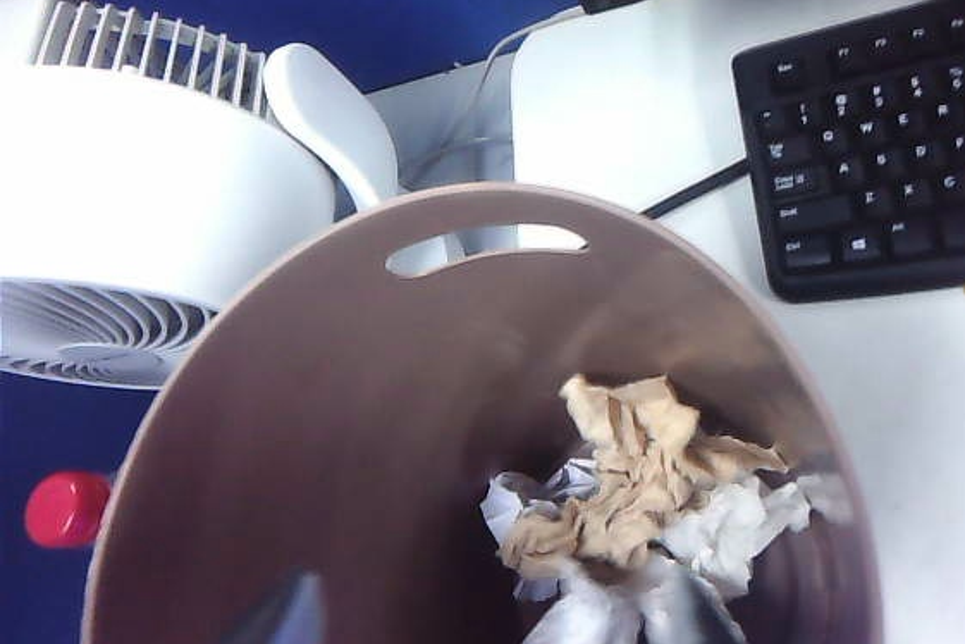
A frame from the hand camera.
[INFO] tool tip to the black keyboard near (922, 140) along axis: 31.2 cm.
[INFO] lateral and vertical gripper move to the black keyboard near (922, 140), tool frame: Right: 18.6 cm, down: 5.7 cm.
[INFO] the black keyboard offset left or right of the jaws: Right: 18.6 cm.
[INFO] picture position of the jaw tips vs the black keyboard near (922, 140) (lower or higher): Lower.
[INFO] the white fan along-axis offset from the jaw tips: 25.1 cm.
